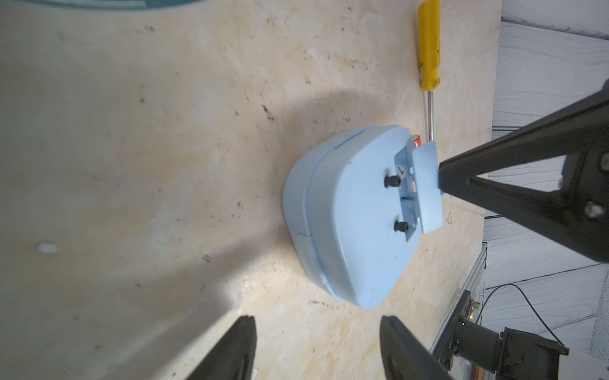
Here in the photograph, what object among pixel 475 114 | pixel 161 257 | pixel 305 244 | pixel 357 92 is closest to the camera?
pixel 161 257

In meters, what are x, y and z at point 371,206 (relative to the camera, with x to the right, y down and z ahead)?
(0.030, 0.002, 0.106)

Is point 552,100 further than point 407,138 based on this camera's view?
Yes

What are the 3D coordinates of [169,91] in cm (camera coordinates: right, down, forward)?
(-5.1, -3.7, 7.7)

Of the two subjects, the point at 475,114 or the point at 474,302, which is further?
the point at 474,302

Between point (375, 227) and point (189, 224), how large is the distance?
0.281 ft

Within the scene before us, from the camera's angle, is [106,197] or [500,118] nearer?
[106,197]

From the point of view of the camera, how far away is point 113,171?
0.226ft

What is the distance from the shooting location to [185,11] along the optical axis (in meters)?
0.08

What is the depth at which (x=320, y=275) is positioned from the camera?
11.3 centimetres

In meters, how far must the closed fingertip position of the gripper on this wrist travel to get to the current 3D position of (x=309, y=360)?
0.07

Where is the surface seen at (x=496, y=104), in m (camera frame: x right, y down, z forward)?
(0.433, -0.214, 0.500)

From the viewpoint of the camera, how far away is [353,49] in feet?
0.46

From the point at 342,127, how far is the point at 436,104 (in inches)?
6.99

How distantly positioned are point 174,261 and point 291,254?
59mm

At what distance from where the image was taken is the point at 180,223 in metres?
0.08

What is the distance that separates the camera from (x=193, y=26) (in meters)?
0.08

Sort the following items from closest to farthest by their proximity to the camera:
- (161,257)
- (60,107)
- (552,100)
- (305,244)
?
(60,107) < (161,257) < (305,244) < (552,100)

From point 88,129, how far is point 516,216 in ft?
0.58

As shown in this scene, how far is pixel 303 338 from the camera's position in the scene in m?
0.14

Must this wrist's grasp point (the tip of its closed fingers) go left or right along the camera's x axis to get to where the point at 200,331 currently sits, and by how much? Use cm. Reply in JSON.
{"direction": "left", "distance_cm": 4.9}

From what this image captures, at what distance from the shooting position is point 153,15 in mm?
71

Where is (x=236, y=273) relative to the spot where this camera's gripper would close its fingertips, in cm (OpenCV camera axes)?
(-3.6, -1.8, 0.7)

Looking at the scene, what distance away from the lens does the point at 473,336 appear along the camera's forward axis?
0.37 meters

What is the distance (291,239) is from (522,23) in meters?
0.66

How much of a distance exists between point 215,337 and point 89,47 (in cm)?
10.9

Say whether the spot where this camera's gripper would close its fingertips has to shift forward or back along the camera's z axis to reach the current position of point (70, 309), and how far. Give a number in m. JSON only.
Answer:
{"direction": "back", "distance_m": 0.030}
